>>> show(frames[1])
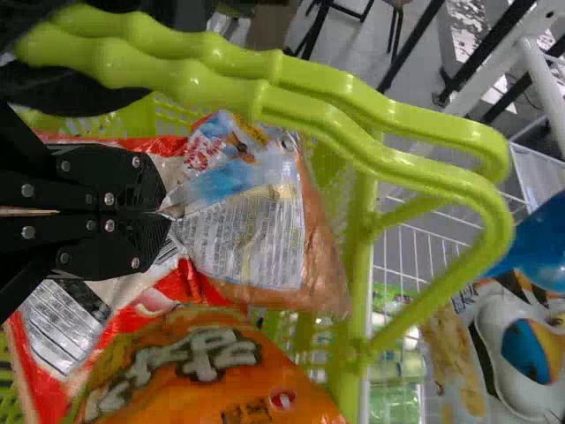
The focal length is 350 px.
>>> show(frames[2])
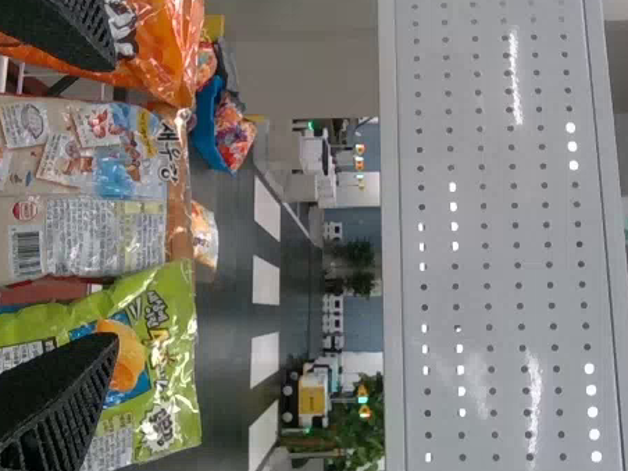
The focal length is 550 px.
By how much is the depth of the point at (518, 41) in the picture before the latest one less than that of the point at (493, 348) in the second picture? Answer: 135 mm
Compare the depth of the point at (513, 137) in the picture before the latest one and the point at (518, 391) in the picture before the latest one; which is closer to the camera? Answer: The point at (518, 391) in the picture before the latest one
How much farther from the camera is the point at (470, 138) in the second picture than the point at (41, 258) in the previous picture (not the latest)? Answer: 338 mm
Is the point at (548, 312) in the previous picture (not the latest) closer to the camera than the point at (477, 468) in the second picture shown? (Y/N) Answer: Y
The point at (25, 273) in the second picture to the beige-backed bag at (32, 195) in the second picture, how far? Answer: 54 mm
